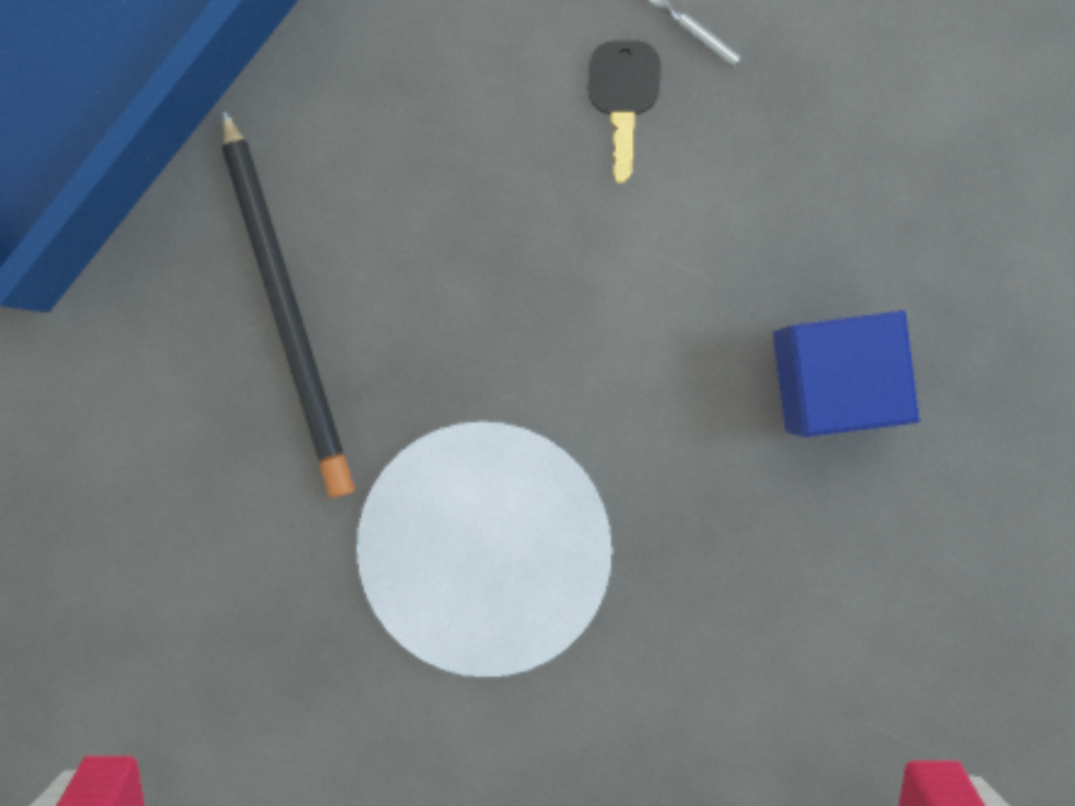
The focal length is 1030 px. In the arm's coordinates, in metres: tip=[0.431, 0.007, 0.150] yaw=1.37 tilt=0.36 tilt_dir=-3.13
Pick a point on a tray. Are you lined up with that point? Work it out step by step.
Tray: pixel (8, 15)
Spot straight below the gripper: (570, 525)
Offset right in the picture ≈ -0.194 m
Offset up in the picture ≈ 0.175 m
Picture right, in the arm's axes = (cos(yaw), sin(yaw)) = (cos(1.37), sin(1.37)) = (0.199, 0.980)
Picture up, in the arm's axes = (-sin(yaw), cos(yaw)) = (-0.980, 0.199)
Move = offset right × picture right + offset up × picture up = -0.194 × (0.199, 0.980) + 0.175 × (-0.980, 0.199) = (-0.210, -0.155) m
Target = tip + move = (0.431, 0.007) + (-0.210, -0.155) = (0.221, -0.148) m
Distance to move = √((-0.210)² + (-0.155)²) = 0.261 m
Lined up (within 0.02 m)? 0.261 ≥ 0.02, so no
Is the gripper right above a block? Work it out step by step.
Block: pixel (846, 374)
Spot straight below the gripper: (570, 525)
Offset right in the picture ≈ 0.081 m
Offset up in the picture ≈ 0.049 m
Picture right, in the arm's axes = (cos(yaw), sin(yaw)) = (cos(1.37), sin(1.37)) = (0.199, 0.980)
Picture up, in the arm's axes = (-sin(yaw), cos(yaw)) = (-0.980, 0.199)
Move = offset right × picture right + offset up × picture up = 0.081 × (0.199, 0.980) + 0.049 × (-0.980, 0.199) = (-0.032, 0.089) m
Target = tip + move = (0.431, 0.007) + (-0.032, 0.089) = (0.399, 0.096) m
Distance to move = √((-0.032)² + 0.089²) = 0.095 m
Lined up (within 0.02 m)? 0.095 ≥ 0.02, so no
